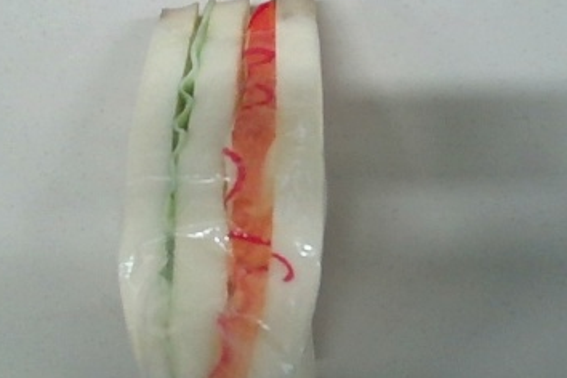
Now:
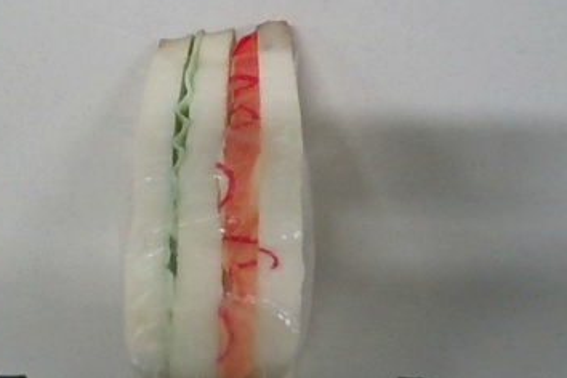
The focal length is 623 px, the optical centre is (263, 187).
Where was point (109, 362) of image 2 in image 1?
[133, 352]
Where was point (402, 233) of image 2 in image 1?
[440, 198]
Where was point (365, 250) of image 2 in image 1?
[401, 219]
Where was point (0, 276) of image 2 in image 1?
[14, 267]
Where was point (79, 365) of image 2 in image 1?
[102, 357]
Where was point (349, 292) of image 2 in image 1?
[385, 265]
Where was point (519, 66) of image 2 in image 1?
[563, 6]
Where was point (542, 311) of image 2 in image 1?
out of view
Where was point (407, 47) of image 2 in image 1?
out of view
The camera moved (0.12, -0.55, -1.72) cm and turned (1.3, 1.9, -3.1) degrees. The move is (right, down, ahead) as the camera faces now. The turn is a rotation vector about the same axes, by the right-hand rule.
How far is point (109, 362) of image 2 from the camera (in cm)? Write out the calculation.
Match in image 1: (133, 352)
Lens distortion: small
Without the rotation = (133, 352) rotated by (-1.3, -1.9, 3.1) degrees = (101, 361)
Disparity in x = 101 - 109 = -8 px, too small to triangulate
Depth by eye ≈ 25.6 cm
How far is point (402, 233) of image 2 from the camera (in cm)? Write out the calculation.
Match in image 1: (440, 198)
Lens distortion: small
Without the rotation = (440, 198) rotated by (-1.3, -1.9, 3.1) degrees = (417, 221)
Disparity in x = 417 - 402 = 15 px
Pixels from centre = 417 - 263 = 154 px
Depth = (focal length · move right - pixels from centre · move ahead) / disparity = (623 · 0.12 - 154 · (-1.72)) / 15 = (74.76 - (-264.88)) / 15 = 339.64 / 15 = 22.6 cm
